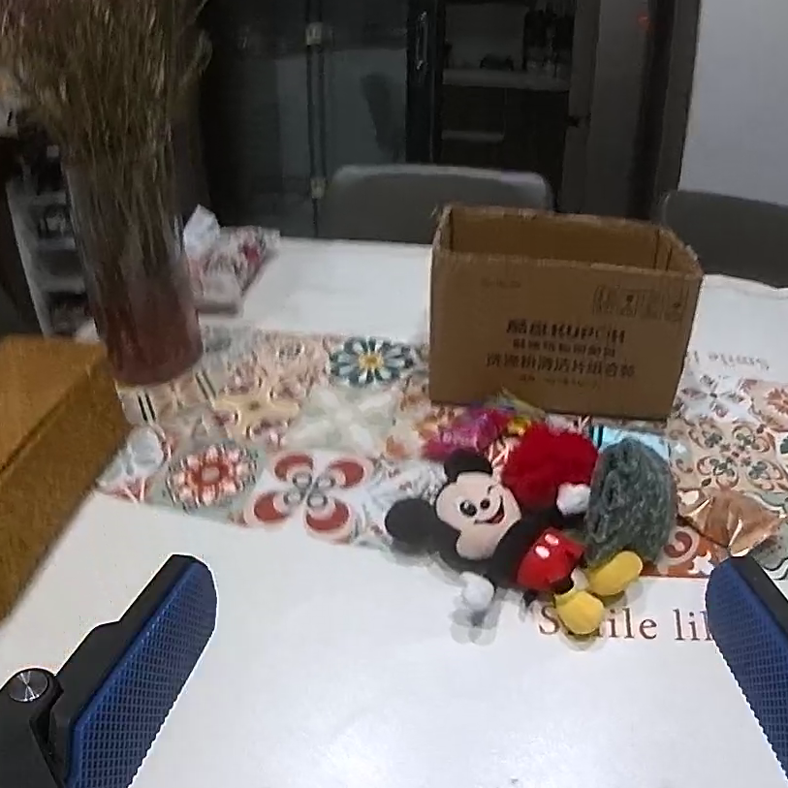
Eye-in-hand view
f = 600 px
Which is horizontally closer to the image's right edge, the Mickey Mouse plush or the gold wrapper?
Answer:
the gold wrapper
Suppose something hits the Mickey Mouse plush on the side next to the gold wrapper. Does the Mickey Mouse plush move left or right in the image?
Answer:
left
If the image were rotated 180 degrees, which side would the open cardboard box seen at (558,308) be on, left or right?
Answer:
left
